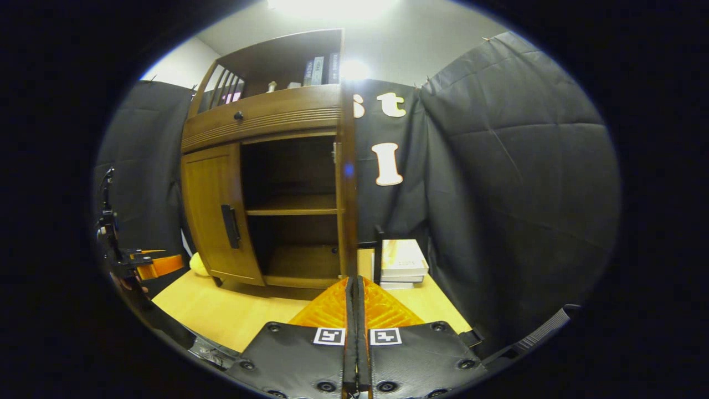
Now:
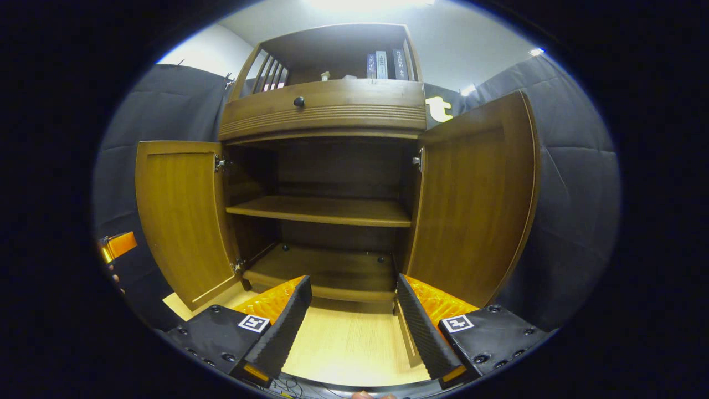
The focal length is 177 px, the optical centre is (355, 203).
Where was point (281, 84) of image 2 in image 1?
[237, 94]
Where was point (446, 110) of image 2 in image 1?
[399, 104]
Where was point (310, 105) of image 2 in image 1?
[248, 117]
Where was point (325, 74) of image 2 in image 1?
[272, 84]
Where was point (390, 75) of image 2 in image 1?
[323, 79]
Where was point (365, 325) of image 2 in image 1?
hidden
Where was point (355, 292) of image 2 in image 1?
[308, 279]
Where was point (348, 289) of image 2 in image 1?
[301, 276]
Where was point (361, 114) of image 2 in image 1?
[286, 121]
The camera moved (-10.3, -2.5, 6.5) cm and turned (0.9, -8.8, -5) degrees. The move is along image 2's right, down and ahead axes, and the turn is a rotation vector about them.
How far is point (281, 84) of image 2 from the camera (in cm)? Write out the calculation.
Same point in image 1: (237, 94)
Lens distortion: too large to triangulate
Depth ≈ 61.5 cm
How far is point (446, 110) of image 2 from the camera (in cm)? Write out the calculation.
Same point in image 1: (399, 104)
Lens distortion: too large to triangulate
Depth ≈ 101.3 cm
